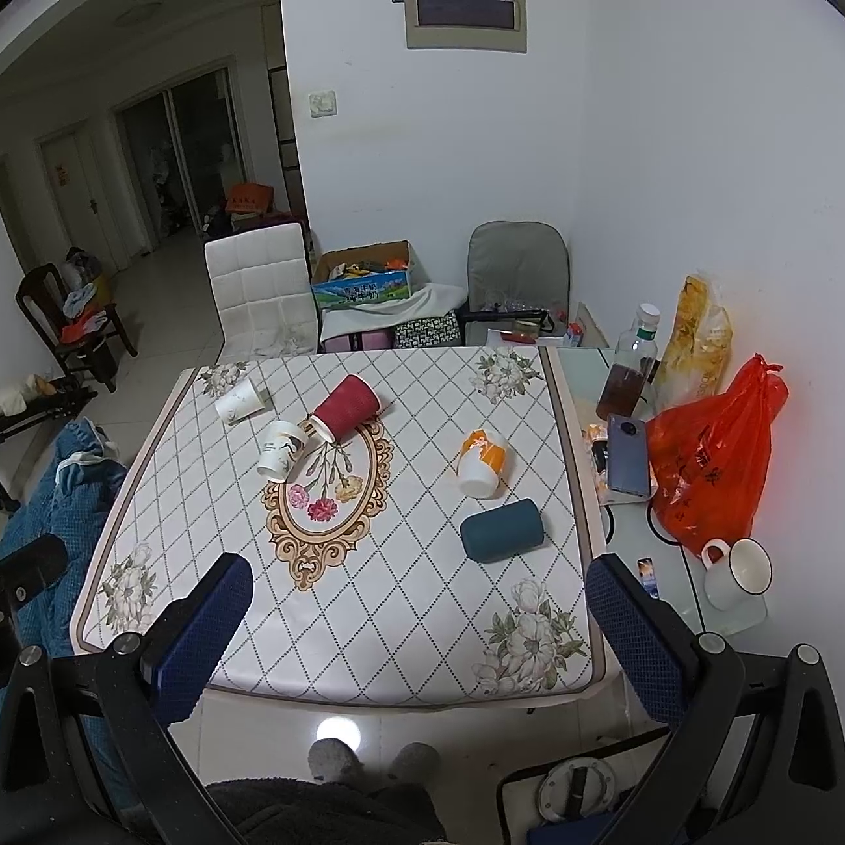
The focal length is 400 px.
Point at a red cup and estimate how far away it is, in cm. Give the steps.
Location: (346, 402)
Endpoints: (327, 431), (370, 387)
Apparent span = sqrt((370 - 327)^2 + (431 - 387)^2) = 62 px
Real span ≈ 11.7 cm
Depth = focal length * real span / apparent span = 400 * 11.7 / 62 = 75.5 cm
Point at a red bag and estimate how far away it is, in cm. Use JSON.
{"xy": [714, 462], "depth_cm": 50.9}
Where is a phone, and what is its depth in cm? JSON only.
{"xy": [627, 455], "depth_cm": 63.8}
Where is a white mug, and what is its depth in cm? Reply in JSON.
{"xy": [736, 572], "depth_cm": 47.3}
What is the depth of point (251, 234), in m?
1.277
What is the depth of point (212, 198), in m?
3.261
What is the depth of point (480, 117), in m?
1.049
